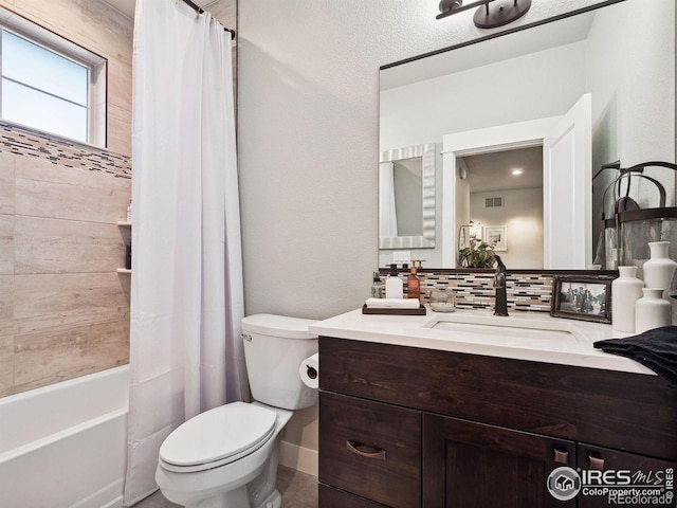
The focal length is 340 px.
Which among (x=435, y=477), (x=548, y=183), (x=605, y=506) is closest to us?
(x=605, y=506)

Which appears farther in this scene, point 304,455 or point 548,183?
point 304,455

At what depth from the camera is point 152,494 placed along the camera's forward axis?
1.61 metres

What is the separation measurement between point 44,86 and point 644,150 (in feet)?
9.46

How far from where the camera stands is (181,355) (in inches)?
66.7

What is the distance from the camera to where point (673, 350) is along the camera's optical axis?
0.71 metres

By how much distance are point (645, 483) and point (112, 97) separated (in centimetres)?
293

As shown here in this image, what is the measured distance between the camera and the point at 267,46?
6.49ft

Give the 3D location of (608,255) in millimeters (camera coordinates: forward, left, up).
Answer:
(1222, -972, -6)

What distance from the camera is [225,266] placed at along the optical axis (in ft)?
6.35

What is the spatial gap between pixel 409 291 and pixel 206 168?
123 cm

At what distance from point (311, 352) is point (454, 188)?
3.19 ft

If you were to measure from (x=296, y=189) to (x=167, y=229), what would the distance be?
678 millimetres

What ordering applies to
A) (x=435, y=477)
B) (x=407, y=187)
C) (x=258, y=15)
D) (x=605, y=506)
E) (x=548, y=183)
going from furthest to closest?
(x=258, y=15), (x=407, y=187), (x=548, y=183), (x=435, y=477), (x=605, y=506)

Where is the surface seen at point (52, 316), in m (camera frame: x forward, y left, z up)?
(1.80, 1.52, -0.33)

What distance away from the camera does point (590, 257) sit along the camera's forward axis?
125 cm

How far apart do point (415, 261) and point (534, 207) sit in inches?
20.4

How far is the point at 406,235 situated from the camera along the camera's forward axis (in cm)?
158

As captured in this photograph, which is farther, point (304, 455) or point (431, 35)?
point (304, 455)

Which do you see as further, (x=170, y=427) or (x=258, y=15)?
(x=258, y=15)

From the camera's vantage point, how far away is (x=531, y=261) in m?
1.35

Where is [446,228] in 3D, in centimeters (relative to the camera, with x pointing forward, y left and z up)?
(150, -48, 11)

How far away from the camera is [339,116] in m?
1.74
